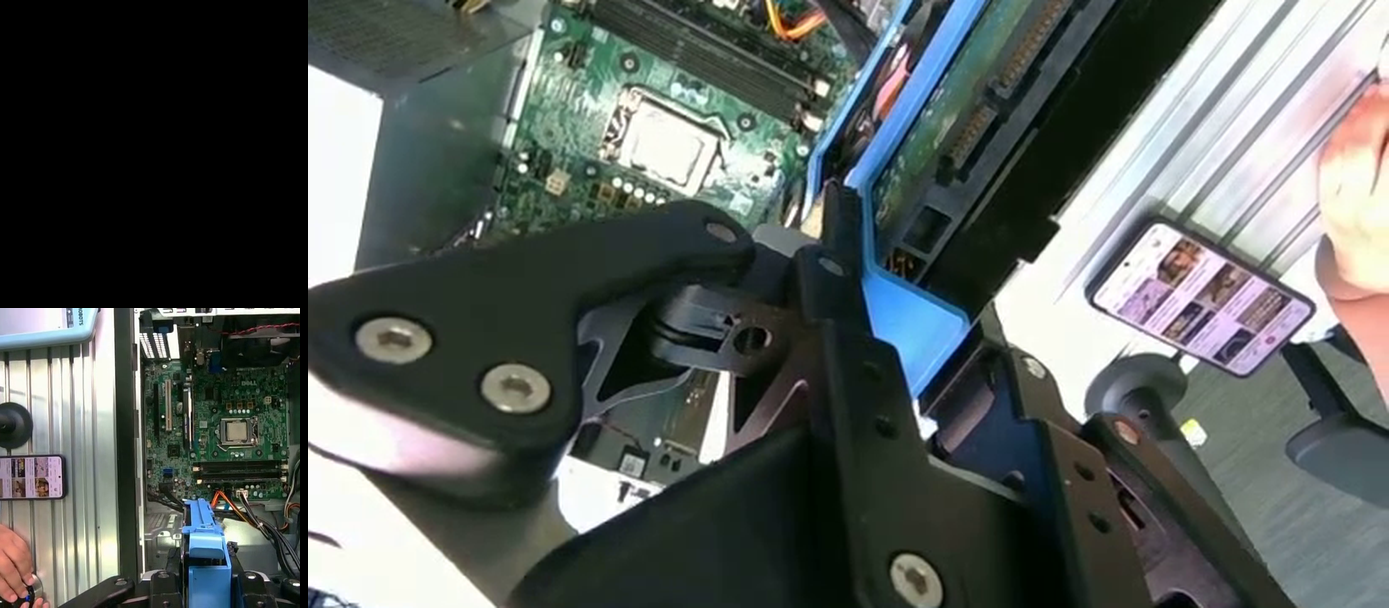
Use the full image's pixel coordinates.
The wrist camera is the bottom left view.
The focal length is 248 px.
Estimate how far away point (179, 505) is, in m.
0.364
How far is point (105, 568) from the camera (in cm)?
44.6
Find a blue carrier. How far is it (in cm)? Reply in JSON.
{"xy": [206, 539], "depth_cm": 12.6}
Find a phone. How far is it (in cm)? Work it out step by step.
Position in the image: (25, 476)
Edge pixels: (25, 456), (26, 499)
Size in the image = √((26 - 25)² + (499 - 456)²) = 43 px
Actual size ≈ 7.7 cm
Distance from the camera = focal length × actual size / size in the image = 248 × 7.7 / 43 = 44.4 cm
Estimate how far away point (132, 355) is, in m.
0.275
